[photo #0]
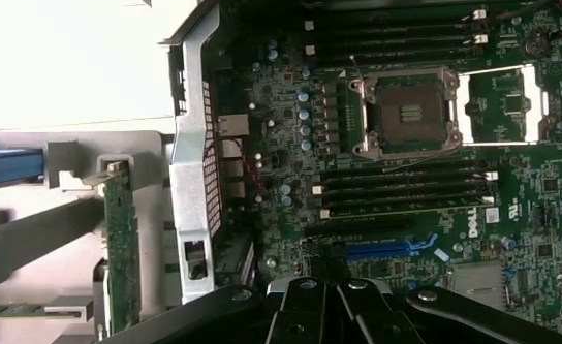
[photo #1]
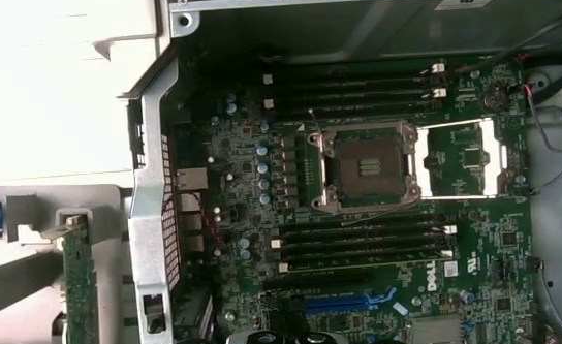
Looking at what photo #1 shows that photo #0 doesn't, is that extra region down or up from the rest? up
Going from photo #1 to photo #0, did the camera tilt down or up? down
